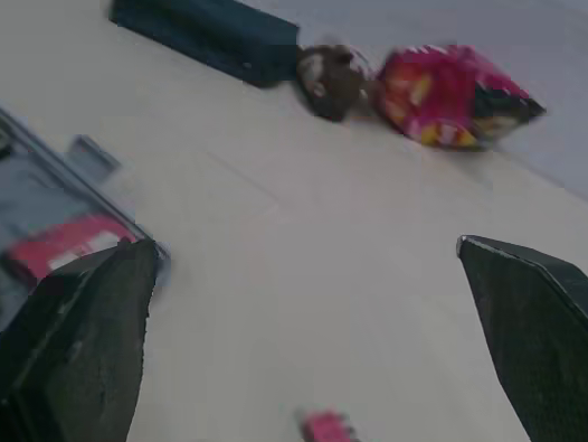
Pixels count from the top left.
> Distance from camera: which is greater, the point at [350, 84] or the point at [492, 311]?
the point at [350, 84]
> Estimate depth: the point at [89, 263]. A rough figure will do.
Around 75 mm.
> In terms of distance from the camera, does the point at [115, 415] exceed the point at [258, 65]?
No
> 33 mm — is the point at [74, 290] closer than that to the camera?
No
